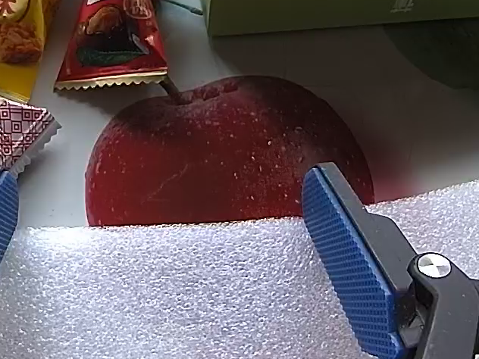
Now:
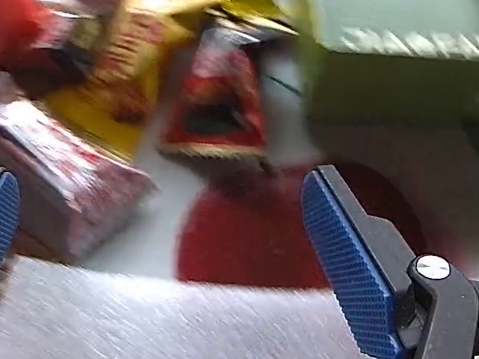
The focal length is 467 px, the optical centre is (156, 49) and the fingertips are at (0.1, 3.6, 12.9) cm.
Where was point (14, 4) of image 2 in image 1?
out of view
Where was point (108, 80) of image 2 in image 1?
out of view
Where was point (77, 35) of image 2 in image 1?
out of view
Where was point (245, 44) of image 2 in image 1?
out of view
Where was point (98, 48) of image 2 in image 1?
out of view
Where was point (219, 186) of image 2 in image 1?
[124, 117]
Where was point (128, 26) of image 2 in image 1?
out of view
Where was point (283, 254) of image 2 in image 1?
[203, 181]
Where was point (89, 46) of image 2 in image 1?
out of view
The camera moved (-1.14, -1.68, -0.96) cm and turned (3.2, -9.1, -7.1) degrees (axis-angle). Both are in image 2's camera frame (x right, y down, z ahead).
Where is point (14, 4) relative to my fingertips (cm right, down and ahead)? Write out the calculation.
In image 1: out of view, so can't triangulate
Depth: about 18.2 cm
Right of the camera: about -5.8 cm
Down from the camera: about -1.8 cm
From the fingertips = (right, down, depth) - fingertips = (-5.8, -1.8, 18.2) - (0.1, 3.6, 12.9) = (-5.9, -5.4, 5.3) cm
Between the fingers? no
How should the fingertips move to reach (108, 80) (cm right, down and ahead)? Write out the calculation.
In image 1: out of view, so can't triangulate
Depth: about 16.2 cm
Right of the camera = (x - centre x) * depth / focal length = (108 - 156) * 16.2 / 467 = -1.7 cm
Down from the camera = (y - centre y) * depth / focal length = (80 - 49) * 16.2 / 467 = 1.1 cm
From the fingertips = (right, down, depth) - fingertips = (-1.7, 1.1, 16.2) - (0.1, 3.6, 12.9) = (-1.8, -2.5, 3.3) cm
Between the fingers? no
